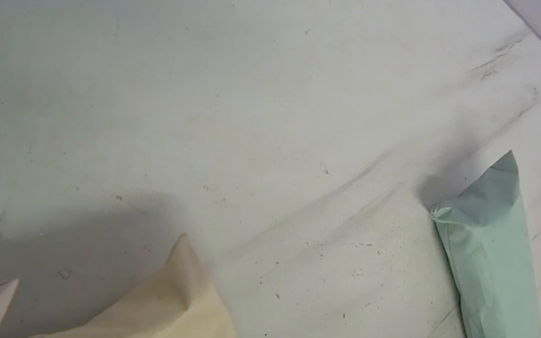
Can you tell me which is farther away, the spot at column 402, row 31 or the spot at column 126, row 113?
spot at column 402, row 31
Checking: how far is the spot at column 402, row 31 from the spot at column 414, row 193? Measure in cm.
9.9
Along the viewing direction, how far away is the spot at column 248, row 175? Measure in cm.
22.4
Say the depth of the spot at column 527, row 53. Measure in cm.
41.5
